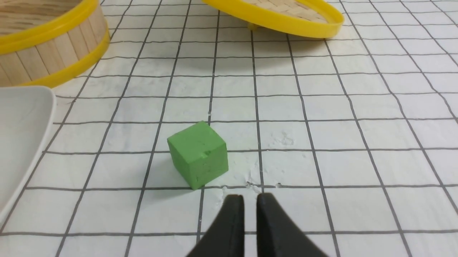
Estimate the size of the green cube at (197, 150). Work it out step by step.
Physical size ≈ 4.7 cm
Edges: (184, 129), (214, 178)
Apparent size = sqrt((214 - 184)^2 + (178 - 129)^2) = 57 px
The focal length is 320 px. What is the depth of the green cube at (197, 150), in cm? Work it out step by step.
Distance = focal length * physical size / apparent size = 320 * 4.7 / 57 = 26.4 cm
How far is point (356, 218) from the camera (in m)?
0.240
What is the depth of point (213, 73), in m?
0.384
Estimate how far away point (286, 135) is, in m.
0.305
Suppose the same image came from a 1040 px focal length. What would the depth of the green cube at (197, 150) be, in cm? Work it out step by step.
Distance = focal length * physical size / apparent size = 1040 * 4.7 / 57 = 85.8 cm
